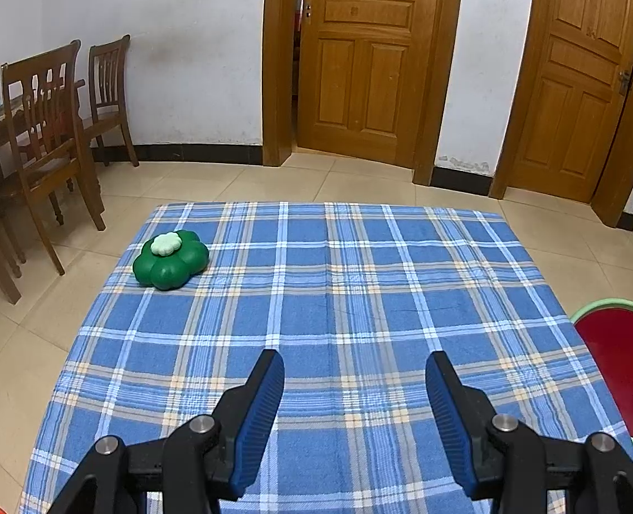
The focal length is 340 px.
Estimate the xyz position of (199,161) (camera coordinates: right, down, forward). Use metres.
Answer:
(-0.774, -0.621, 2.087)

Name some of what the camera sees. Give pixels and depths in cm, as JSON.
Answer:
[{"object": "woven blue plaid cloth", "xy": [341, 325], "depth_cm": 32.7}]

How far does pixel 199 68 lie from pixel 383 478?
209.5cm

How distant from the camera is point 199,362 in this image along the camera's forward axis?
292 millimetres

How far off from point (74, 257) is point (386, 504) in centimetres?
167.8

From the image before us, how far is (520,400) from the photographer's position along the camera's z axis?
0.805 ft

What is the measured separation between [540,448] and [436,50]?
1.78m

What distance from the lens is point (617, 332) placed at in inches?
14.33

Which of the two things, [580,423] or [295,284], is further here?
[295,284]

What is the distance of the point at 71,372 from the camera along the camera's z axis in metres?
0.27

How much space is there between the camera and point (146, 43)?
1.63 m

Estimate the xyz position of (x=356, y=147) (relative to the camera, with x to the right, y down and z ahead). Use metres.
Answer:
(0.240, -0.691, 2.081)

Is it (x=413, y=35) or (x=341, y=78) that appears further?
(x=341, y=78)

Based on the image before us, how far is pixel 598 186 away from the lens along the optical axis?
5.599ft

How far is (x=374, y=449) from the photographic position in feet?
0.74

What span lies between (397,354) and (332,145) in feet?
6.59

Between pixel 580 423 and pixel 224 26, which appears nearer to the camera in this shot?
pixel 580 423

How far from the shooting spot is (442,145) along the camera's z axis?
66.18 inches
